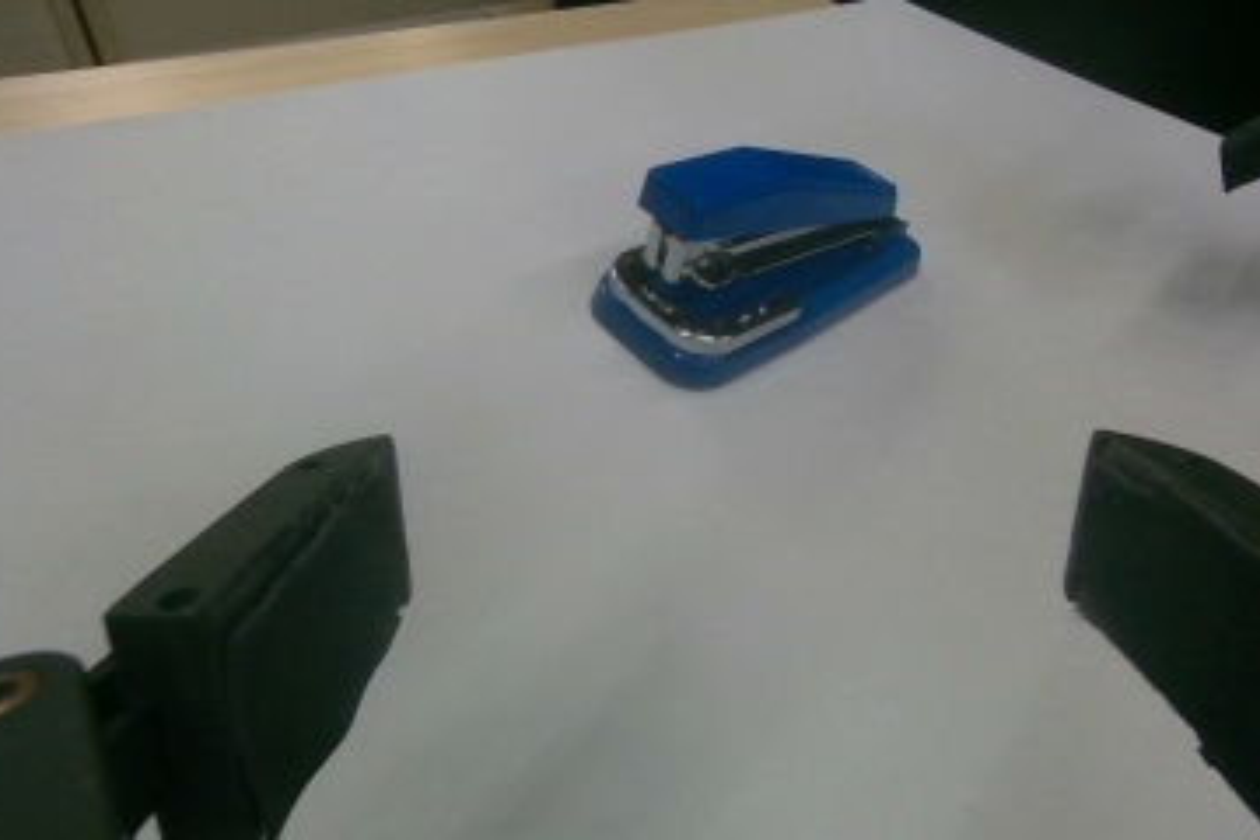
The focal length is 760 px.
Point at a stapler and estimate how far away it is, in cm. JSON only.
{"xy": [778, 246], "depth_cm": 25.4}
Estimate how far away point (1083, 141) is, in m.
0.439
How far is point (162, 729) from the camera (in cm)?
6.0
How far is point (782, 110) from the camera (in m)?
0.398
